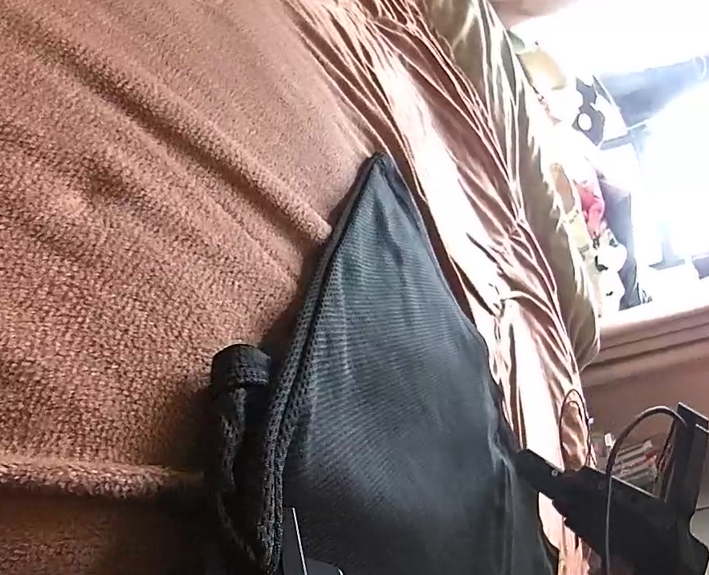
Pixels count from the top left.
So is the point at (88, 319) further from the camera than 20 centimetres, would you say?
no
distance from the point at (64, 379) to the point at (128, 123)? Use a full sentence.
Measured point to point, the point at (64, 379) and the point at (128, 123) are 8.8 centimetres apart.
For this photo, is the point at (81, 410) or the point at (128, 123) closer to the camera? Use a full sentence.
In the comparison between the point at (81, 410) and the point at (128, 123), the closer to the camera is the point at (81, 410).
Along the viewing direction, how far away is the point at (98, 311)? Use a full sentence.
Along the camera's viewing axis, the point at (98, 311) is 10.3 centimetres out.
